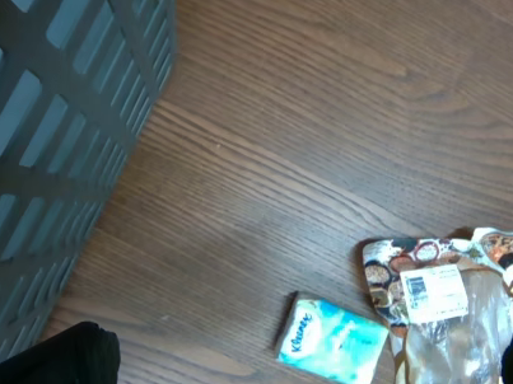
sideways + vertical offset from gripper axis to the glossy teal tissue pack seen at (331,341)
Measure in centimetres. right by 2.0 cm, down by 15.8 cm
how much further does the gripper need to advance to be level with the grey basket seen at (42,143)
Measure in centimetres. approx. 8.1 cm
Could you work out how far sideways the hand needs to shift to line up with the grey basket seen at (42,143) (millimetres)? left by 101 mm
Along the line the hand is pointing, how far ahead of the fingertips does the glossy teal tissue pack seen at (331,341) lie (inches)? approx. 6.3 in
